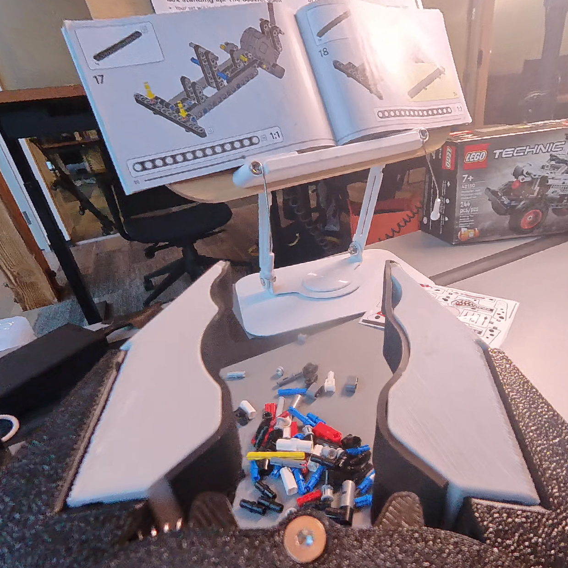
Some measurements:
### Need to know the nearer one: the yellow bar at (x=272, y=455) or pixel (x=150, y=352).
pixel (x=150, y=352)

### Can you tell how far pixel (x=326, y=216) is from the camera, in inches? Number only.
99.2

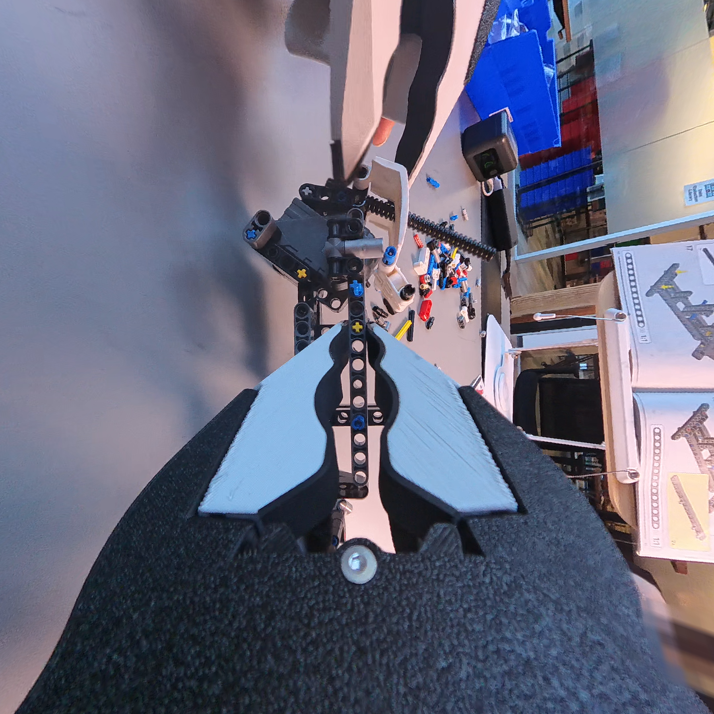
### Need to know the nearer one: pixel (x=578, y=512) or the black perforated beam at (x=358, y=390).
pixel (x=578, y=512)

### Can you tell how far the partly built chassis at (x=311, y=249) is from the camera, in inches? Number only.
5.6

